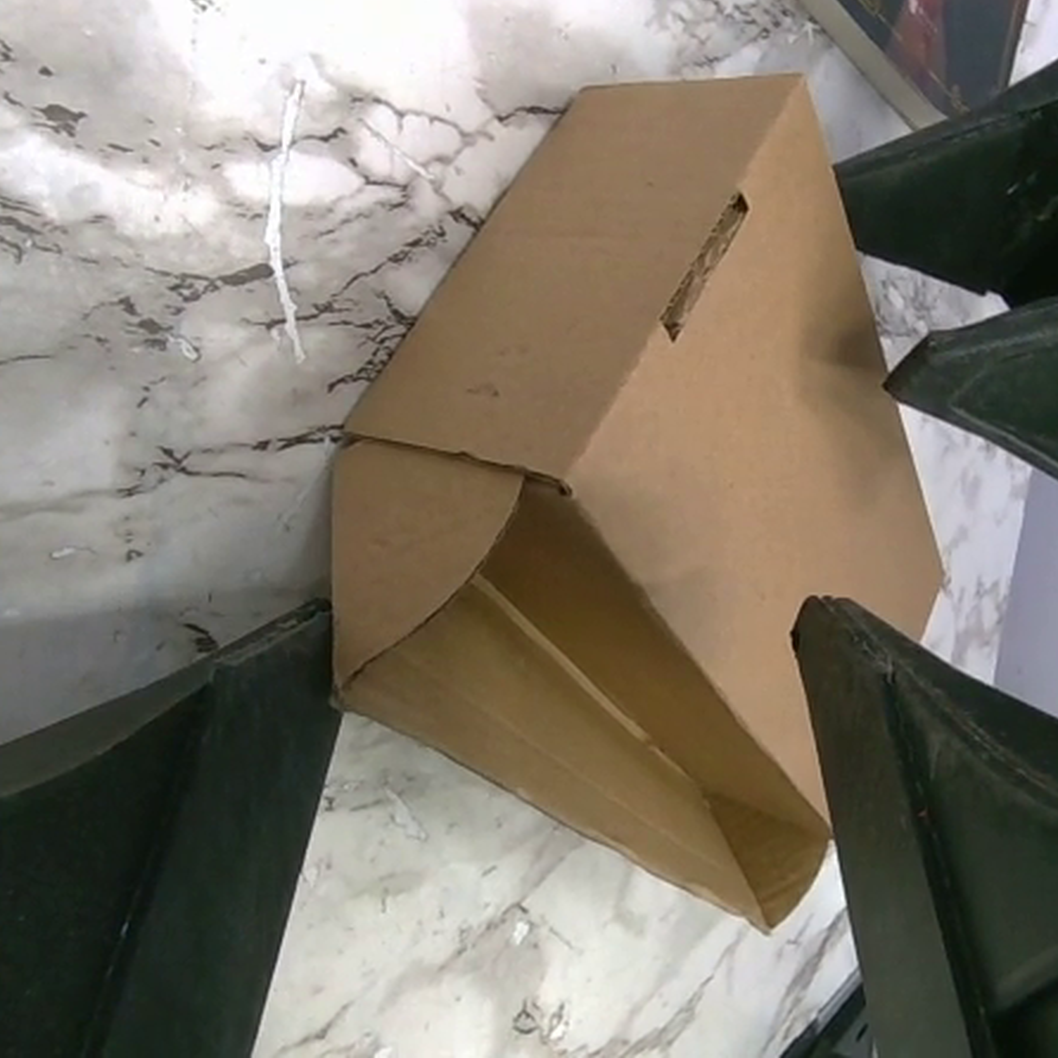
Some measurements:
How broad is the cardboard? Tell me briefly.
Answer:
12.8 cm wide.
In terms of depth, which comes first from the camera: the dark book or the cardboard? Tell me briefly.
Answer:
That's the cardboard.
Can you measure the dark book at (919, 1) to the cardboard at (627, 442)? Tell me briefly.
Answer:
It's about 24.2 cm.
